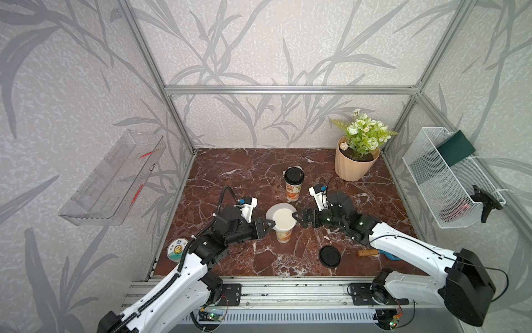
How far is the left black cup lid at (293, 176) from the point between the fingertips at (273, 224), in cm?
23.3
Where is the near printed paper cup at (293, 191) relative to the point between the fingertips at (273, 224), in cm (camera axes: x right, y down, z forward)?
8.4, -10.0, 17.5
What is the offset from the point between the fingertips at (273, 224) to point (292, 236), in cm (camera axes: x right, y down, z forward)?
7.6, 9.3, 15.2
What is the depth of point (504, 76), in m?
0.620
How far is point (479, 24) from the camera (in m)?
0.692
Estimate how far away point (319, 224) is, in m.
0.713
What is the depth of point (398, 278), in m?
0.613
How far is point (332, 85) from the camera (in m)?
0.969
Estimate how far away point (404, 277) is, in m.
0.602
